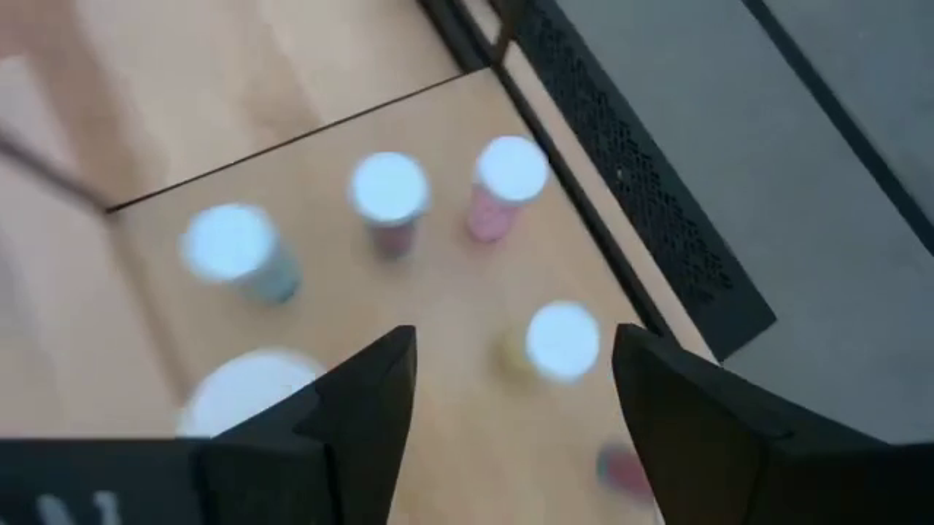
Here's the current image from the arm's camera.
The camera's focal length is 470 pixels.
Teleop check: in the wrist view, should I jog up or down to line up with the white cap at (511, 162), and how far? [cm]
up 2.9
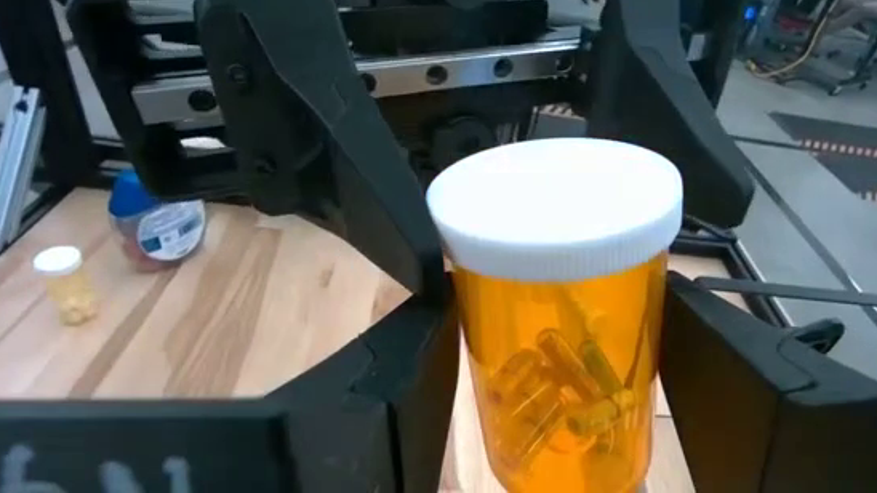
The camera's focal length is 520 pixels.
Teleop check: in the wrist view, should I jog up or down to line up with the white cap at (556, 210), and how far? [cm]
up 2.6
